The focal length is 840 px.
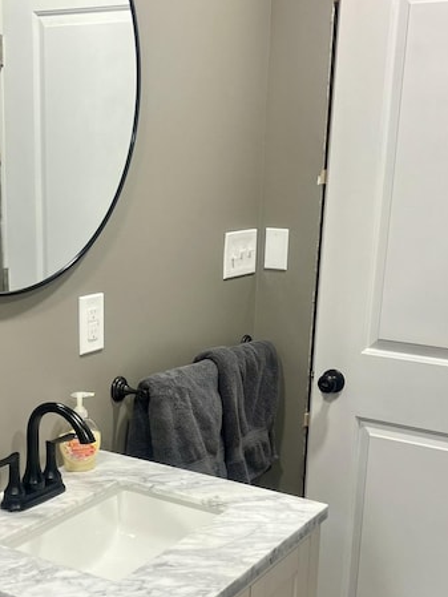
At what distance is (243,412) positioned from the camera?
2.22 metres

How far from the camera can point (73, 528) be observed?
158cm

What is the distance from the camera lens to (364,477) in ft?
7.72

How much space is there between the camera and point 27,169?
1624 mm

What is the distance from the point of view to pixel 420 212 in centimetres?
220

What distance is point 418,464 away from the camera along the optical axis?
227 cm

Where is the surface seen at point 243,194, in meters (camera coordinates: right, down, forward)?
(0.05, -0.28, 2.35)

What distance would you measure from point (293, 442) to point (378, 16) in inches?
46.3

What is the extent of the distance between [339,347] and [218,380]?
41 centimetres

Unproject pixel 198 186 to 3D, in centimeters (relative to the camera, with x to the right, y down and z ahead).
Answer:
(-7, -28, 215)

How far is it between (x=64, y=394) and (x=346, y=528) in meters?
1.03

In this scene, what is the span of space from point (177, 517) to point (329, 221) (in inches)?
40.2

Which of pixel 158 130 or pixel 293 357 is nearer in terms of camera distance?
pixel 158 130

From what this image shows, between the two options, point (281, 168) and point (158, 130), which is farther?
point (281, 168)

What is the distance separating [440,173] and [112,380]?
0.98 m

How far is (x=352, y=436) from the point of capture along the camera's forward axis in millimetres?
2353

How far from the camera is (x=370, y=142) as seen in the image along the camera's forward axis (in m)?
2.25

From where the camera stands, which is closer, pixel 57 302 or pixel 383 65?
pixel 57 302

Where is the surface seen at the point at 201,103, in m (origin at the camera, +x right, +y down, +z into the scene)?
(-0.06, -0.48, 2.12)

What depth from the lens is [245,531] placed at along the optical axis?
1478 millimetres

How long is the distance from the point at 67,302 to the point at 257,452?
76cm
